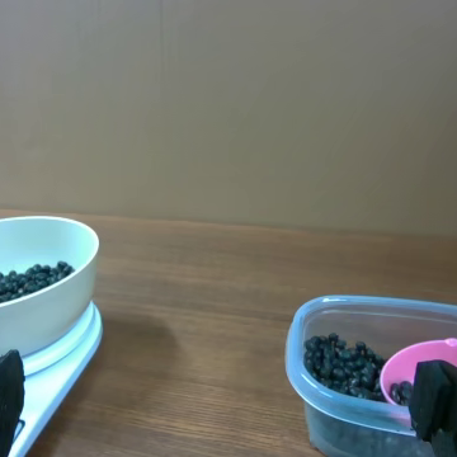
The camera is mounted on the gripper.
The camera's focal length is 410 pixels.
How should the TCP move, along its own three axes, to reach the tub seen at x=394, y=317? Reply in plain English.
The gripper should go 0.132 m right, 0.127 m down and 0.193 m forward.
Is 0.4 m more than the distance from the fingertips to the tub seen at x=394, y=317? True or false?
true
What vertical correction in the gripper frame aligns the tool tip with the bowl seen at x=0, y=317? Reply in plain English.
Shift 0.101 m down.
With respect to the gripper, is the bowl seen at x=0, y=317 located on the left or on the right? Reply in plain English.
left
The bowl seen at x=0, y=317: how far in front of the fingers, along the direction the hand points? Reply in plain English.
I'd say 0.156 m.
